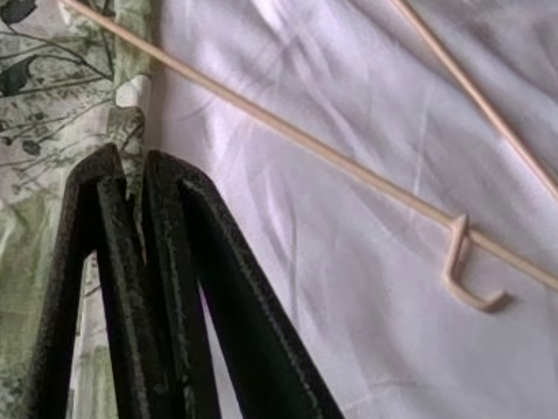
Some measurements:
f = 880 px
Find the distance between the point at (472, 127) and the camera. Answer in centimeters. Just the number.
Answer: 38.8
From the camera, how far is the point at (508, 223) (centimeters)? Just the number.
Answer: 36.2
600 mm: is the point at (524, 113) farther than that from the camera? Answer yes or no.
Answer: No.
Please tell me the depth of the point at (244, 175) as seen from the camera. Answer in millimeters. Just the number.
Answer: 358
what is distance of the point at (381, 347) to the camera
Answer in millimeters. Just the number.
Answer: 324
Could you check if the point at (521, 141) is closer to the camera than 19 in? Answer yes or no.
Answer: Yes.
